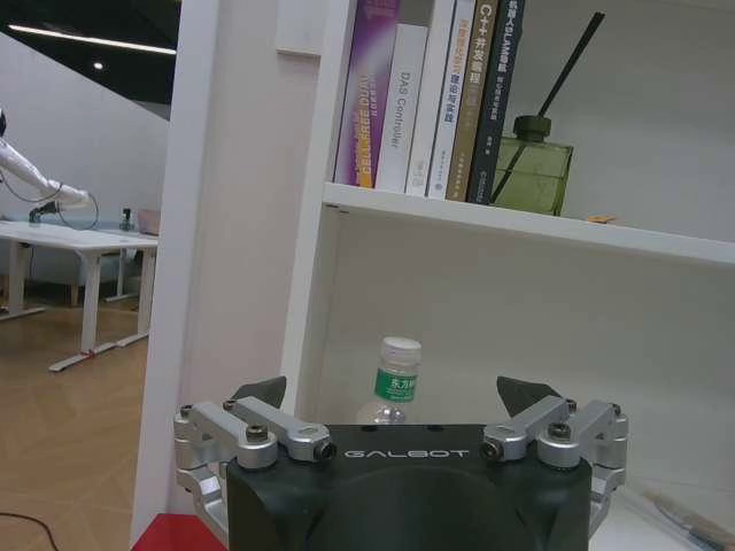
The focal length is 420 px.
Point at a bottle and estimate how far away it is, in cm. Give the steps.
Position in the image: (396, 375)
Edges: (375, 378), (414, 391)
Size in the image = sqrt((414 - 375)^2 + (391 - 378)^2) = 41 px
Physical size: about 3.8 cm
Depth = focal length * physical size / size in the image = 420 * 3.8 / 41 = 38.9 cm
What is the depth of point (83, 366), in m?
2.336
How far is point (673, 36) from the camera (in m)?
0.530
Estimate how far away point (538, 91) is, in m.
0.543
